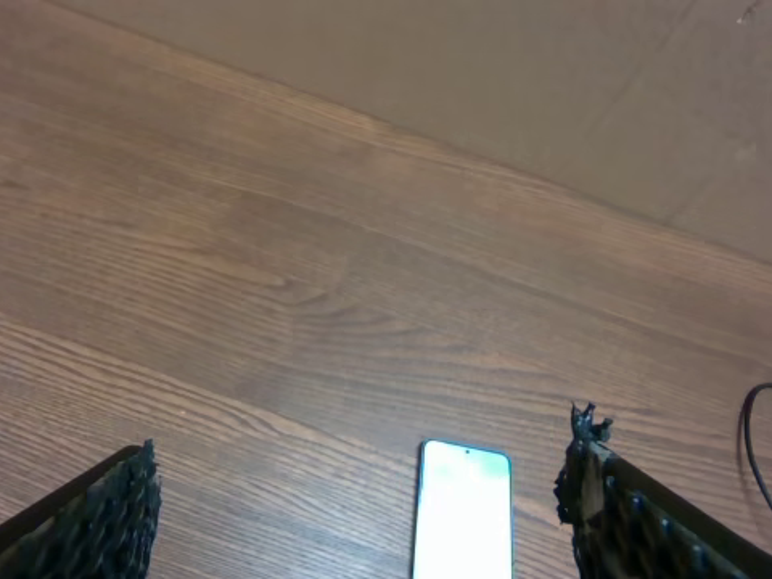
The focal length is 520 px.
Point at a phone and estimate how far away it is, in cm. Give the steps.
Position in the image: (464, 504)
Edges: (417, 508), (512, 514)
Span in the image = sqrt((512 - 417)^2 + (514 - 508)^2) = 95 px
Real span ≈ 7.6 cm
Depth = focal length * real span / span in the image = 520 * 7.6 / 95 = 41.6 cm
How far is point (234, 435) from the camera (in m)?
0.399
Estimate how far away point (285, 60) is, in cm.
59.9
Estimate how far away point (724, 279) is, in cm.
60.2
